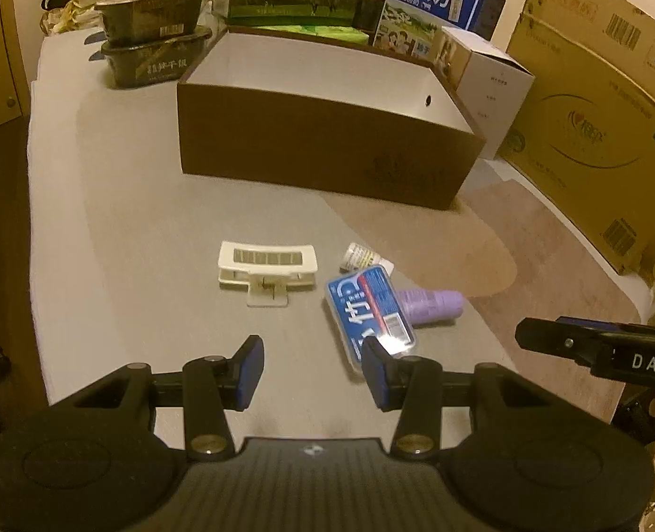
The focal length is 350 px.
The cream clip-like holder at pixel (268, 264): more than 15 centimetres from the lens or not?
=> yes
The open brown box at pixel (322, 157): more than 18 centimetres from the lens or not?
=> yes
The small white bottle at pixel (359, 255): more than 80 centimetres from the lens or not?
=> no
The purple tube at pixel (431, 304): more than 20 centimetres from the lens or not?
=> yes
